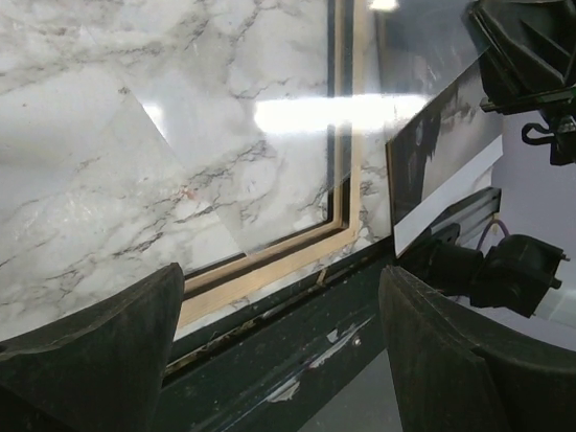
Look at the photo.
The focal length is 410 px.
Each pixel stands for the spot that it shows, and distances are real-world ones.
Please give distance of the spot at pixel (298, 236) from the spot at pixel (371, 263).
145 mm
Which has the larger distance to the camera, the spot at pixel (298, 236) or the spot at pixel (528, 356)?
The spot at pixel (298, 236)
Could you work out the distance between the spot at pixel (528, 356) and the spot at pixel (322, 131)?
282 mm
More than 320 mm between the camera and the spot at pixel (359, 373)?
Yes
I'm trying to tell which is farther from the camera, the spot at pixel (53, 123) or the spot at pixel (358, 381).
The spot at pixel (358, 381)
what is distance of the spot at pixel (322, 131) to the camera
332 mm
